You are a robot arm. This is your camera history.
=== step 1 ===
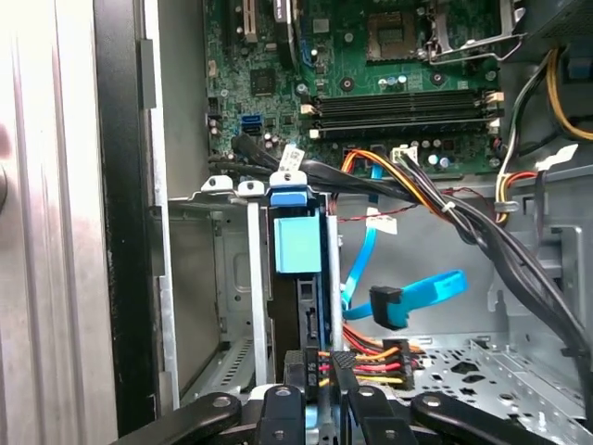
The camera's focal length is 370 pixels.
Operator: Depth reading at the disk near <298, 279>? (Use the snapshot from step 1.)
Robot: 0.178 meters
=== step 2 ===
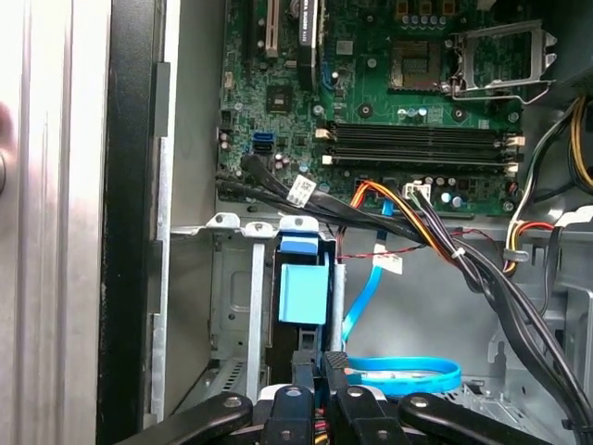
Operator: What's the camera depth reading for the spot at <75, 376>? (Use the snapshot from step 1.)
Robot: 0.348 meters
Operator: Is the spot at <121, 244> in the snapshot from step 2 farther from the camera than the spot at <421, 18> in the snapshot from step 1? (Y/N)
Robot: N
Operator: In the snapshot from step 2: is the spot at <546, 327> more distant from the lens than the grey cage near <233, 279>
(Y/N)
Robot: N
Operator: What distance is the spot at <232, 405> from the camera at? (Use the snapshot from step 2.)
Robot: 0.105 meters
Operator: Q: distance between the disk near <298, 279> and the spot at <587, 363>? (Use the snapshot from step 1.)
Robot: 0.152 meters
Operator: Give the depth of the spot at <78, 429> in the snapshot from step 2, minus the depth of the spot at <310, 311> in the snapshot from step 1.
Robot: 0.160 meters
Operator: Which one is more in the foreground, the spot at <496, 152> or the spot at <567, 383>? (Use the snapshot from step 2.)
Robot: the spot at <567, 383>
